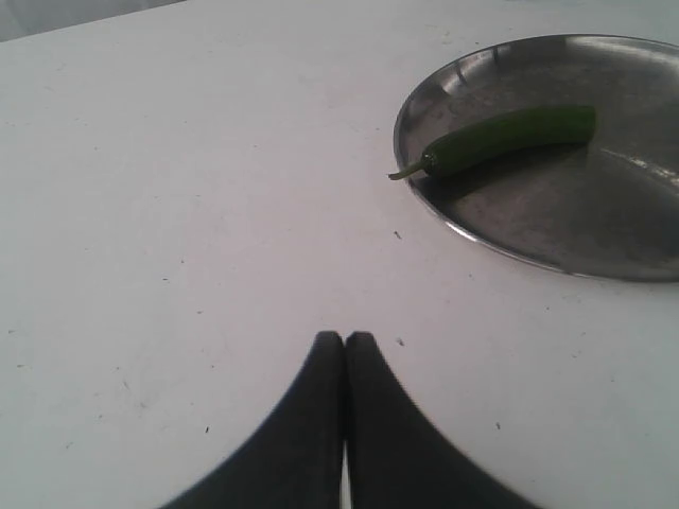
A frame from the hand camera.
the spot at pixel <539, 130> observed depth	337 mm.
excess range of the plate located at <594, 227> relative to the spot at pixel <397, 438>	233 mm.
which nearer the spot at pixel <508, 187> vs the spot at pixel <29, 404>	The spot at pixel <29, 404>.
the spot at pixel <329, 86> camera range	461 mm.
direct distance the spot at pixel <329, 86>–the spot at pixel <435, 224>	197 mm.
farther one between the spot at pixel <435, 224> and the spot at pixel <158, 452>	The spot at pixel <435, 224>.
